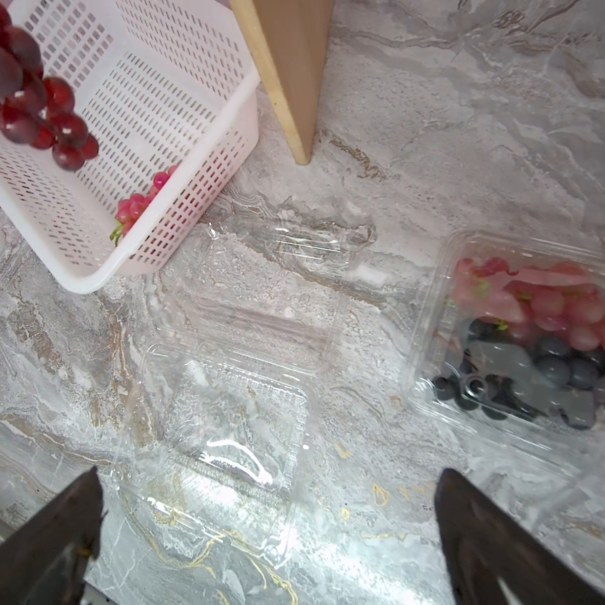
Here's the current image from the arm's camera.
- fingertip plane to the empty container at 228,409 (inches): 7.7
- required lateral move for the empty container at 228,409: left
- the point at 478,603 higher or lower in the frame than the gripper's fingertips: lower
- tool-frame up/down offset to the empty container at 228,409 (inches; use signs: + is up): -6.3
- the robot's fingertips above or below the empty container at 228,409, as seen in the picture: below
